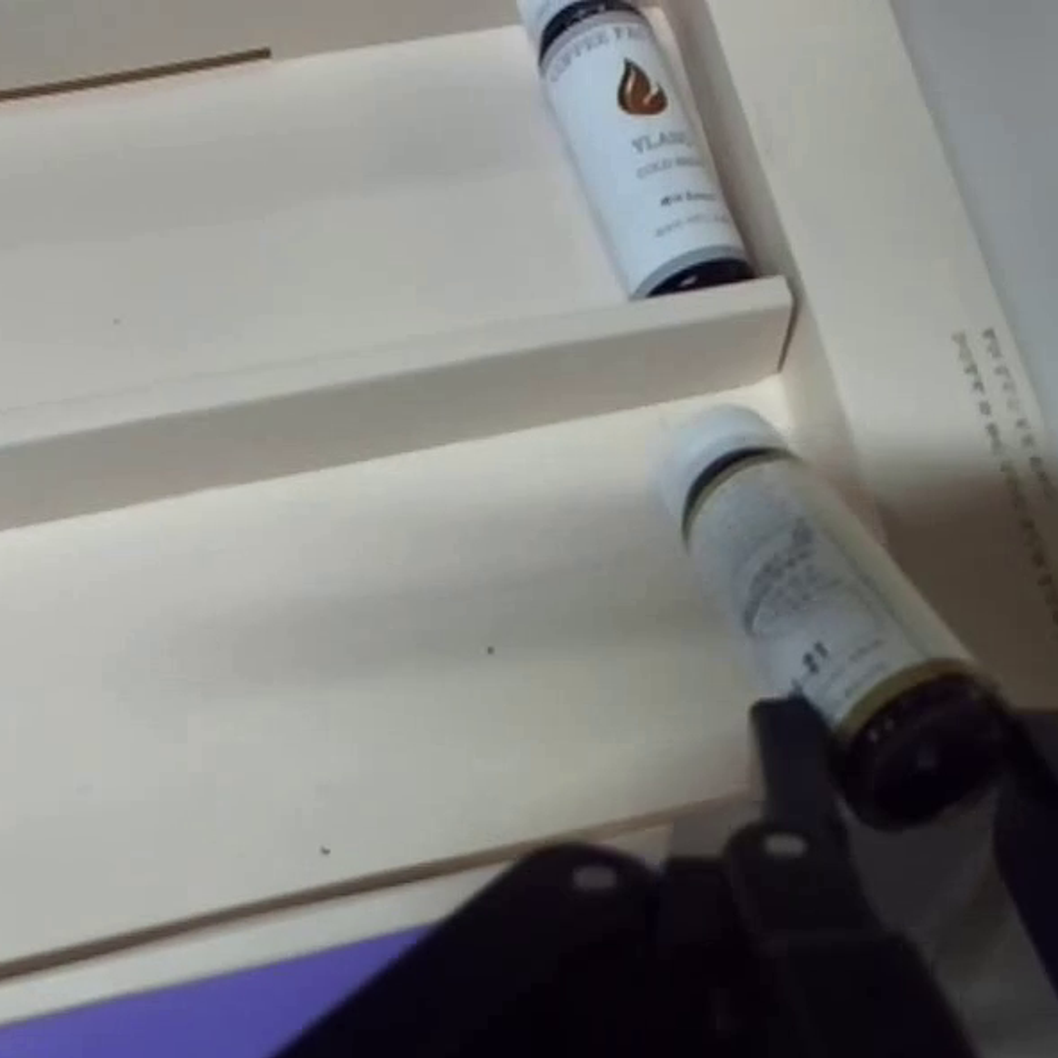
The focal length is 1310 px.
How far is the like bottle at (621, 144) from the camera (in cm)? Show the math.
True size ≈ 2.5 cm
Opposite edges: (570, 166), (692, 115)
Apparent size = √((692 − 570)² + (166 − 115)²) = 132 px
Depth = focal length × true size / apparent size = 1310 × 2.5 / 132 = 24.8 cm
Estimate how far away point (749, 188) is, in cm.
24.5
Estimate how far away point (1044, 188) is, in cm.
27.9
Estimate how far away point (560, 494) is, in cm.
24.5
